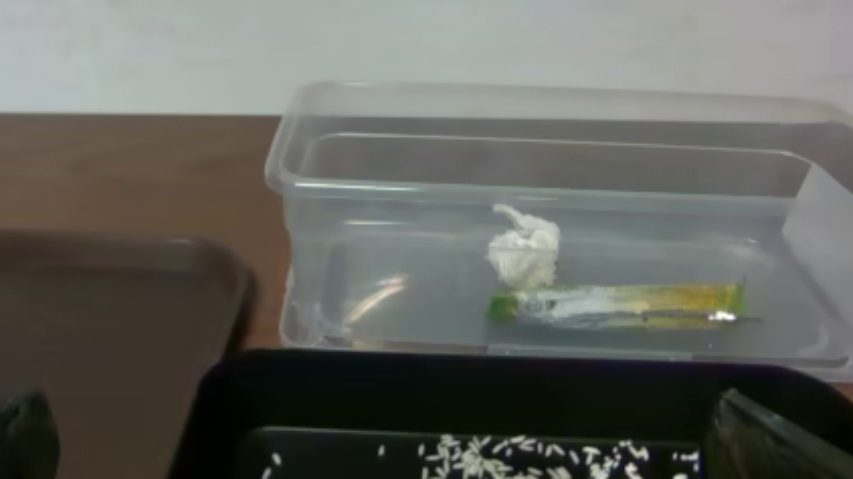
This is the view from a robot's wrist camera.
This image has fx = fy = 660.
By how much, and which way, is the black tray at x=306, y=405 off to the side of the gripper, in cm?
For the black tray at x=306, y=405: 3.0cm left.
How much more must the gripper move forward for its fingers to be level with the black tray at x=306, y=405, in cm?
About 16.2cm.
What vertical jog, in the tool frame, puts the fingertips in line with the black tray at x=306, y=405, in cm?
It's 13.4cm down.
